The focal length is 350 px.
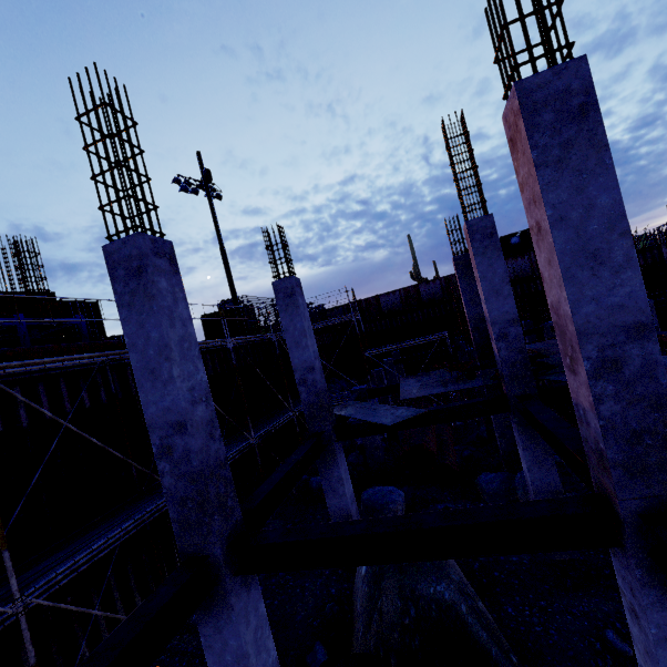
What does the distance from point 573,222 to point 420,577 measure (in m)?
5.34

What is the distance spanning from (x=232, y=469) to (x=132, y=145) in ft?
41.7

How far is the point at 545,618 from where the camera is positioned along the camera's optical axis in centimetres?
698

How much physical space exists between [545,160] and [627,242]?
1034 mm

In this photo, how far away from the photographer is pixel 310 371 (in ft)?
30.5

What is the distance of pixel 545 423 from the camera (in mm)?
5896

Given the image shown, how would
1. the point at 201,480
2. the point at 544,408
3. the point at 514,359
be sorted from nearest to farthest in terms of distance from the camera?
the point at 201,480
the point at 544,408
the point at 514,359

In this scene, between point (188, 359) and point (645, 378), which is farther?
point (188, 359)

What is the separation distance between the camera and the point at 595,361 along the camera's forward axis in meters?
3.22

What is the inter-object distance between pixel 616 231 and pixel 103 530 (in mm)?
10677

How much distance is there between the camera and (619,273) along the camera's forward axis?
314cm

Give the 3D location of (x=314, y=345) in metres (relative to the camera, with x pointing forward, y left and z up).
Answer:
(9.63, 0.53, -0.34)

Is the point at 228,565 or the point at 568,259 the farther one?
the point at 228,565

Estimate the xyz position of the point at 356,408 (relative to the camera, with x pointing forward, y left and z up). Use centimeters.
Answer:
(1099, -70, -236)

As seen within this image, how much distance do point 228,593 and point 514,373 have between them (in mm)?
6903

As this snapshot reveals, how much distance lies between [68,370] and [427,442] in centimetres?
1173

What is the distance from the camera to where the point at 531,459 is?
7.95 meters

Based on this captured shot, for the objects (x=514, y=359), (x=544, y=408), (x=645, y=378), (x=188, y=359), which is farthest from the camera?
(x=514, y=359)

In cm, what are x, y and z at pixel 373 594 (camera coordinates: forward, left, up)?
(584, -67, -439)

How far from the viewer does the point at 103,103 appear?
4585 mm

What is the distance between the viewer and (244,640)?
14.5 ft

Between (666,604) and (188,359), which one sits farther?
(188,359)

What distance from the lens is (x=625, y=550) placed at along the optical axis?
10.9ft
